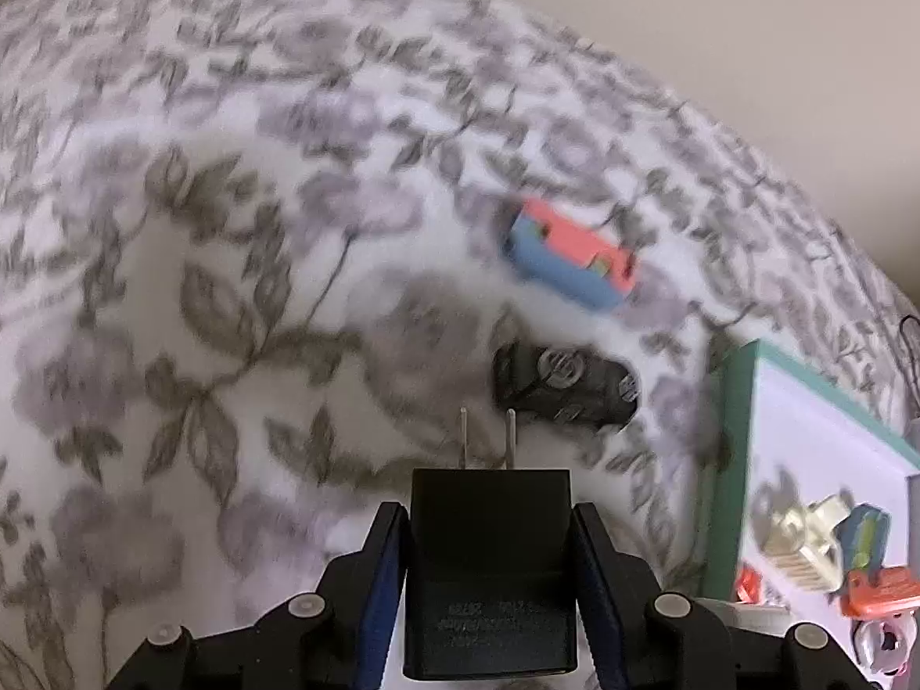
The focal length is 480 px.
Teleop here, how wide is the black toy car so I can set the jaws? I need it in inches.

About 1.4 inches across.

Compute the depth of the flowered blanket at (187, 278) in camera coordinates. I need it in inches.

It's 7.4 inches away.

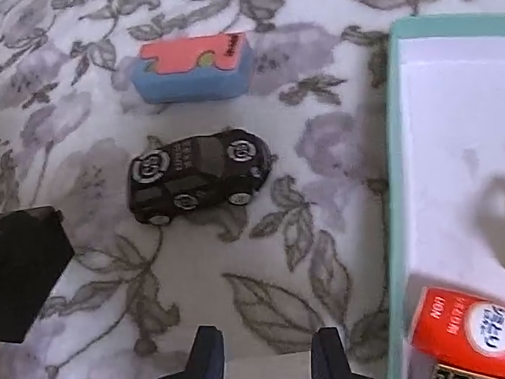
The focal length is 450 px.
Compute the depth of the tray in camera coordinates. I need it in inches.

It's 7.6 inches away.

